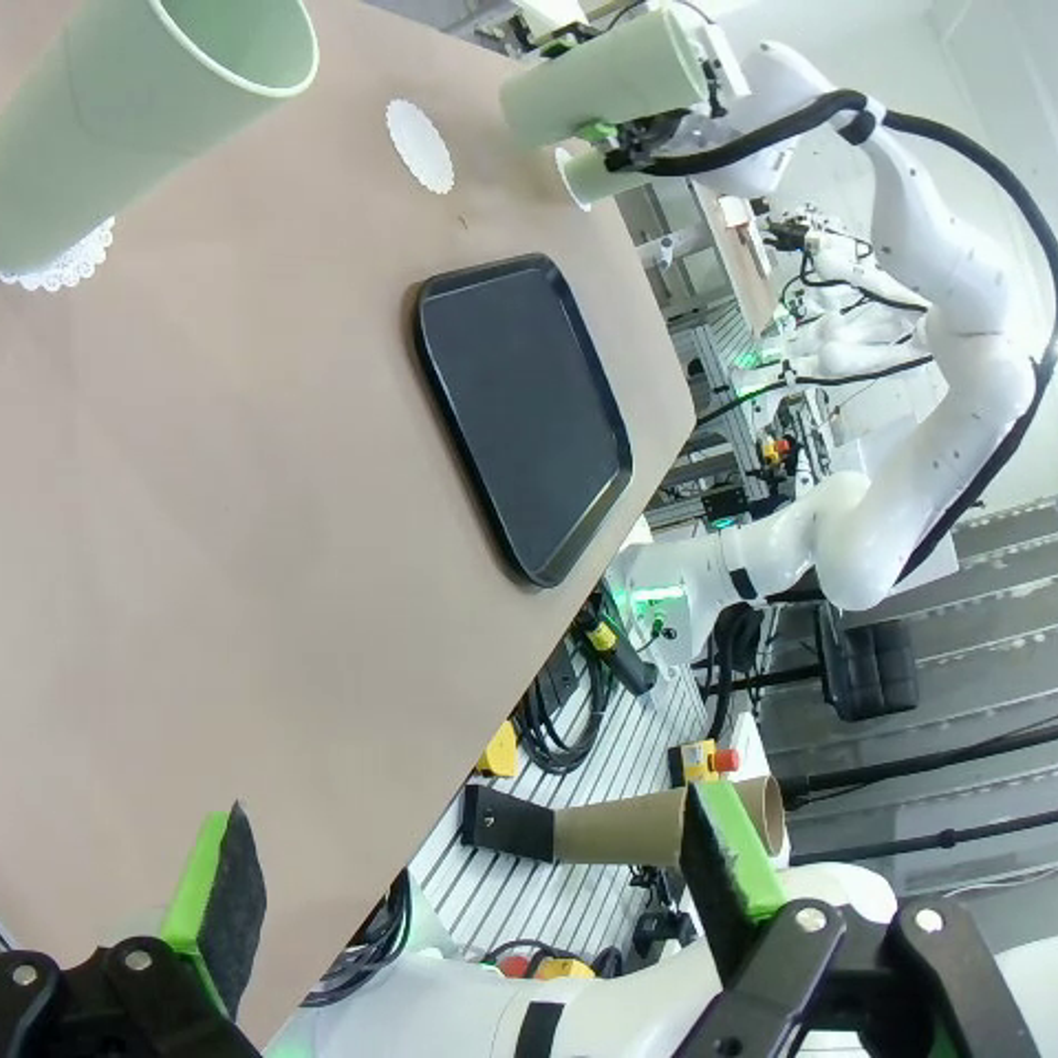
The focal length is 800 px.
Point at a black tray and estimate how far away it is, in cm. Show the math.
Location: (505, 351)
Endpoints: (471, 269), (588, 545)
Size in the image = √((588 - 471)² + (545 - 269)²) = 300 px
True size ≈ 26.4 cm
Distance = focal length · true size / size in the image = 800 · 26.4 / 300 = 70.4 cm
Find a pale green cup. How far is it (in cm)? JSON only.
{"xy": [638, 71], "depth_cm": 56.1}
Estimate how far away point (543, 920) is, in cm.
78.3
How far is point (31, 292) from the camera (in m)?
0.309
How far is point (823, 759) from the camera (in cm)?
390.2
